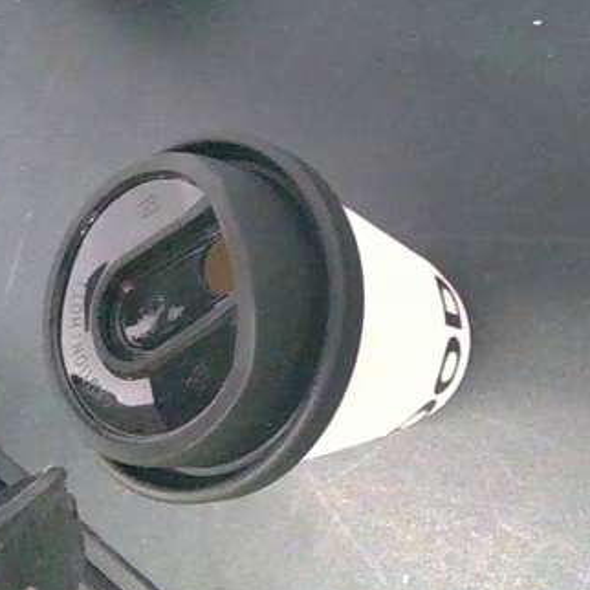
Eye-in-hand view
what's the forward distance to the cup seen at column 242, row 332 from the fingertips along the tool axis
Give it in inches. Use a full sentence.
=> Ignoring sideways offset, the cup seen at column 242, row 332 is ahead of the fingertips along the approach axis by 2.0 inches.
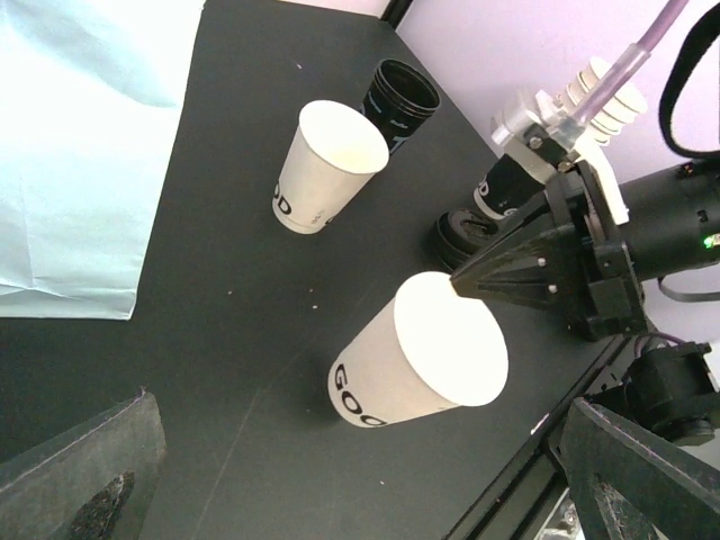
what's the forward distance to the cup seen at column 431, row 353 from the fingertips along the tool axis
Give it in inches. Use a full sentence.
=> Ignoring sideways offset, the cup seen at column 431, row 353 is ahead of the fingertips along the approach axis by 5.3 inches.
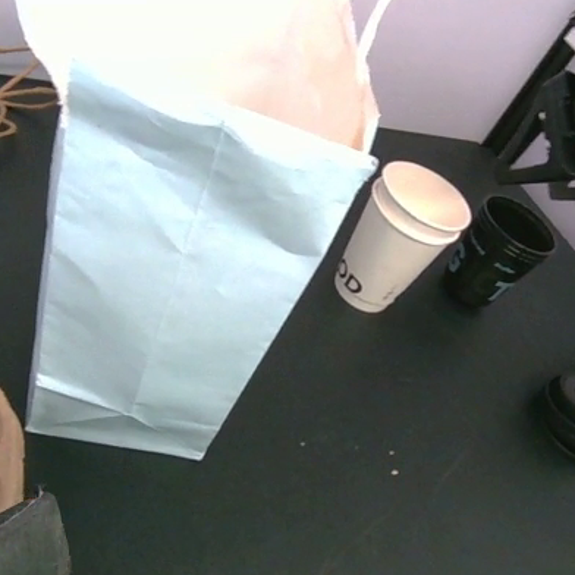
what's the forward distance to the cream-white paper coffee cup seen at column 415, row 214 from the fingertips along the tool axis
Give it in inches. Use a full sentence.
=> Ignoring sideways offset, the cream-white paper coffee cup seen at column 415, row 214 is ahead of the fingertips along the approach axis by 15.6 inches.
